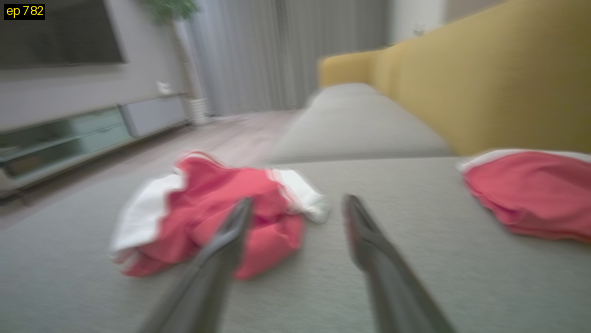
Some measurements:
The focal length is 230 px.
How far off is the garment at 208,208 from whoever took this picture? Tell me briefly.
Roughly 0.224 m.

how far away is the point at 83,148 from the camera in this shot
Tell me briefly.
Maybe 1.756 m.

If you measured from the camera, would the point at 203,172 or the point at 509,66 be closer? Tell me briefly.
The point at 203,172 is closer.

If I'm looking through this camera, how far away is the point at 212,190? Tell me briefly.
0.300 m.

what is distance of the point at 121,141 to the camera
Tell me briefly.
2.058 m or so.

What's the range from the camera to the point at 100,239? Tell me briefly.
It's roughly 0.309 m from the lens.

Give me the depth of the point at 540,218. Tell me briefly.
0.208 m from the camera.

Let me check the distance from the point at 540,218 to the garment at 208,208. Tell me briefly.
Just about 0.323 m.

